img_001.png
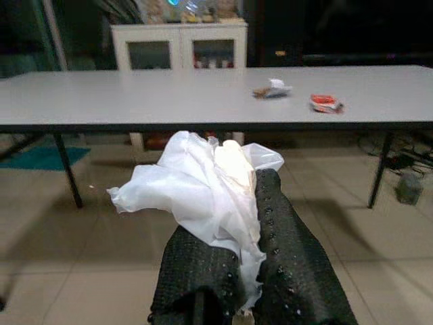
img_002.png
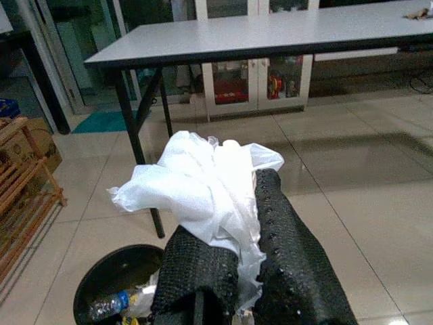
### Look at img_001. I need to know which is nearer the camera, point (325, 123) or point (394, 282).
point (325, 123)

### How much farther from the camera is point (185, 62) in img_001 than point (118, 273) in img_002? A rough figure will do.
740 millimetres

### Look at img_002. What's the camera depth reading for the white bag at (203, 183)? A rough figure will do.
67 millimetres

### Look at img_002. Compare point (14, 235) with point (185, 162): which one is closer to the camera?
point (185, 162)

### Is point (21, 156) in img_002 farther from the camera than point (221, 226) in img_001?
yep

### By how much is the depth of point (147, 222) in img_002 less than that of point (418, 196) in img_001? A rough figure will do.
271 millimetres

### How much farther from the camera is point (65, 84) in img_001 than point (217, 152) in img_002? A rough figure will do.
885 millimetres

